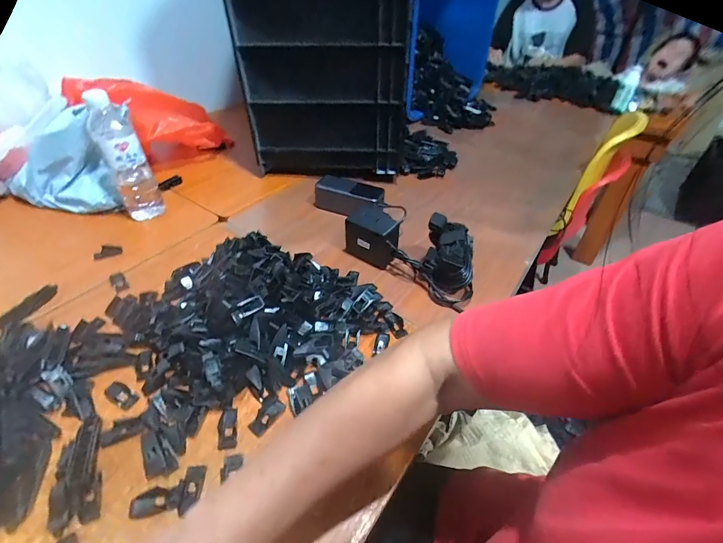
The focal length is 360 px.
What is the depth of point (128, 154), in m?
0.58
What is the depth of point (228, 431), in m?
0.38
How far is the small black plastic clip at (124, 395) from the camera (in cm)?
40.7
